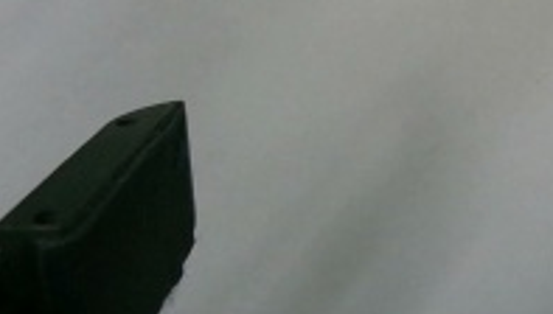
Checking: how far is the surface at 327,186 from my camera right now? Answer in a sentence.
The surface at 327,186 sits 17.0 centimetres from the camera.

Tell me how far into the scene the surface at 167,37 sits, measured from the camera. Answer in a sentence.
From the viewpoint of this photo, the surface at 167,37 is 18.4 centimetres away.

Tell me how far into the scene the surface at 450,206 sits, measured from the camera. Answer in a sentence.
The camera's distance to the surface at 450,206 comes out to 16.4 centimetres.

